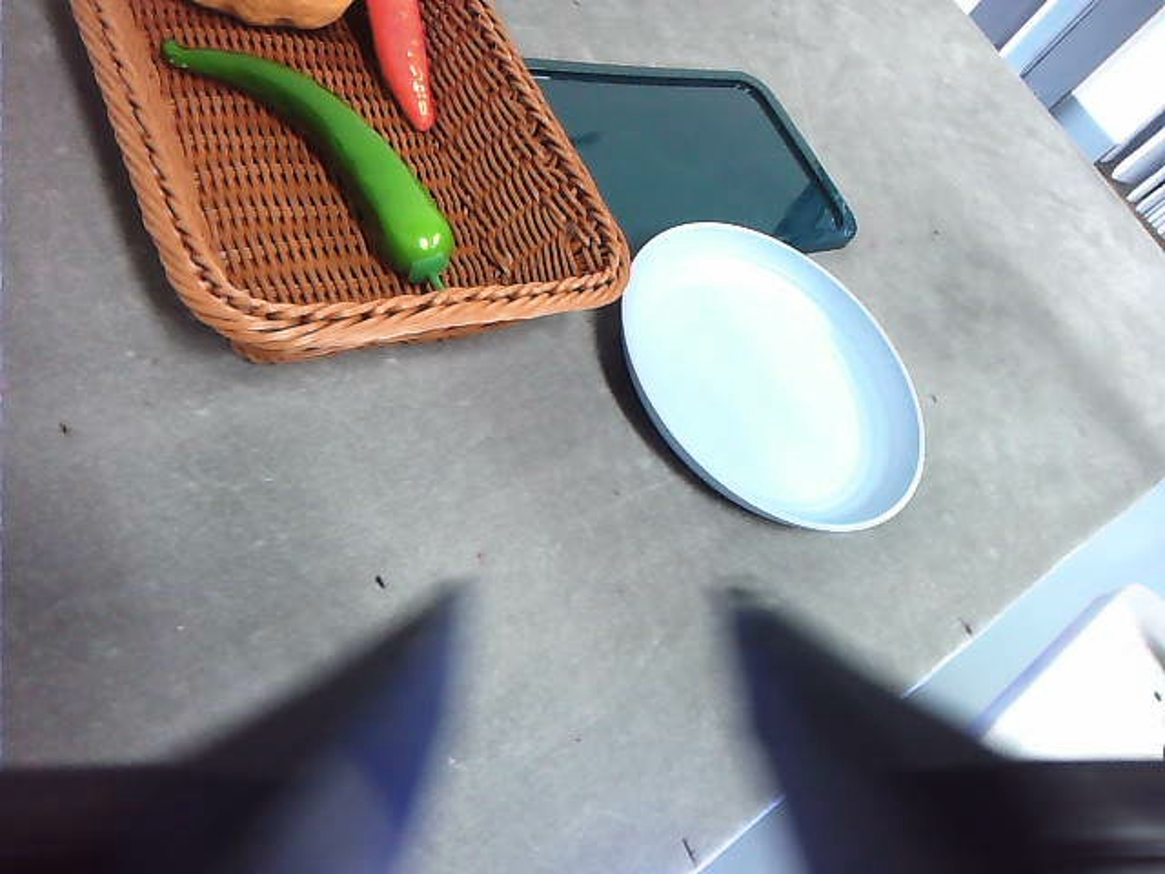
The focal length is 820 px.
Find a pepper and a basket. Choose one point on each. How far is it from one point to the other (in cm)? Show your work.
Pepper: pixel (330, 137), depth ≈ 37.2 cm
Basket: pixel (221, 301), depth ≈ 27.6 cm
Offset in the image plane ≈ 9.0 cm
Depth offset = 37.2 − 27.6 = 9.6 cm
Total distance = √(offset in the image plane² + depth offset²) = √(9.0² + 9.6²) = 13.2 cm
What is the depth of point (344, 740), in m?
0.082
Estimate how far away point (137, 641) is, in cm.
27.4
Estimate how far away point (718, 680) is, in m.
0.367
